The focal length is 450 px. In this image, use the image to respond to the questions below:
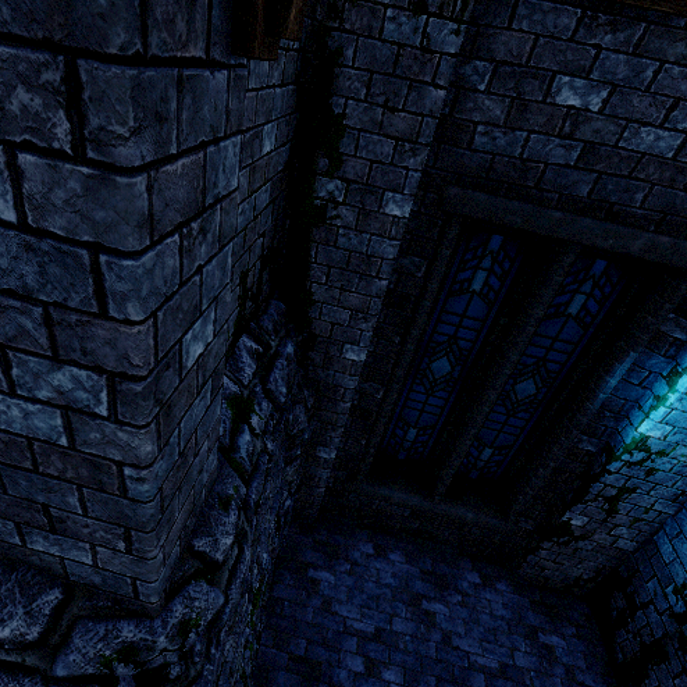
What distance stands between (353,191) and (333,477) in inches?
148

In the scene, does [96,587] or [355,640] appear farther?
[355,640]

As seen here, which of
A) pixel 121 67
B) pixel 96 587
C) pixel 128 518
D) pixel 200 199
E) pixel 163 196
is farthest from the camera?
pixel 96 587

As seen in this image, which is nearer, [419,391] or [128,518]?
[128,518]

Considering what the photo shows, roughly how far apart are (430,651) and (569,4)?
6.14m

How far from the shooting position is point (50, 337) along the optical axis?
117 centimetres

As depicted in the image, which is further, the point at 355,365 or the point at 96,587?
the point at 355,365

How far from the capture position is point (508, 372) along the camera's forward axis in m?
4.69

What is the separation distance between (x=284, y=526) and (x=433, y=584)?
2.14 metres

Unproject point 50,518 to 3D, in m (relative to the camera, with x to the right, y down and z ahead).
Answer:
(-1.17, 0.70, 1.63)

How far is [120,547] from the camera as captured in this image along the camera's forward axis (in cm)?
167

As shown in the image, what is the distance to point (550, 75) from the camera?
3576 mm

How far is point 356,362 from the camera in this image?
4.65 metres

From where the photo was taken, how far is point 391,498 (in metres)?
5.83

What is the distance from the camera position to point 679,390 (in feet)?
14.4

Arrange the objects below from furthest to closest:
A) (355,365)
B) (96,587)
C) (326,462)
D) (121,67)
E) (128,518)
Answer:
(326,462), (355,365), (96,587), (128,518), (121,67)

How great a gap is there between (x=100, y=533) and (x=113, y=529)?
0.08 metres

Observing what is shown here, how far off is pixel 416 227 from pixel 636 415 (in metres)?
3.01

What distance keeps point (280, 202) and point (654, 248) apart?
3.10m

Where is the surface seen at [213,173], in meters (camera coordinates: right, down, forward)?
(-0.41, -0.52, 1.40)

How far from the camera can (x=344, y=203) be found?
3890mm

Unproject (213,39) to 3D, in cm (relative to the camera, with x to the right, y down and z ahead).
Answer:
(-34, -78, 120)

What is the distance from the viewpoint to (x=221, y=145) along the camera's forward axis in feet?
4.67
